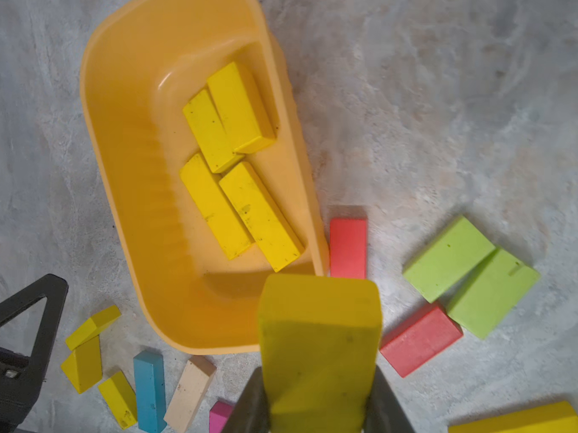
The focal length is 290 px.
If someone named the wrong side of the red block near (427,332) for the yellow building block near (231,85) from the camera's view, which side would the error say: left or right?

right

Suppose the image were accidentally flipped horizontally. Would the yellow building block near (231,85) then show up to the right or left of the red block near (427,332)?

right

